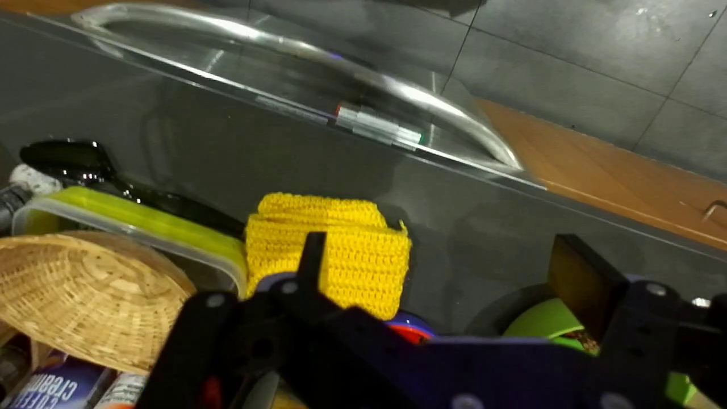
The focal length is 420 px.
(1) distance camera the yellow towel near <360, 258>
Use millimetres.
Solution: Roughly 428 millimetres
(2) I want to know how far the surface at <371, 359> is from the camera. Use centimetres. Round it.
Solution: Roughly 8 centimetres
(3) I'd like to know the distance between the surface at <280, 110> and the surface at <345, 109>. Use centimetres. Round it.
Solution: Roughly 7 centimetres
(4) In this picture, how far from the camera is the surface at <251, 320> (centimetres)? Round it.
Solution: Roughly 11 centimetres
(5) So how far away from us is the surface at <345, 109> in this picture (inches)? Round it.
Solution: Roughly 18 inches
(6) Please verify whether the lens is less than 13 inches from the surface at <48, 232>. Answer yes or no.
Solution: No
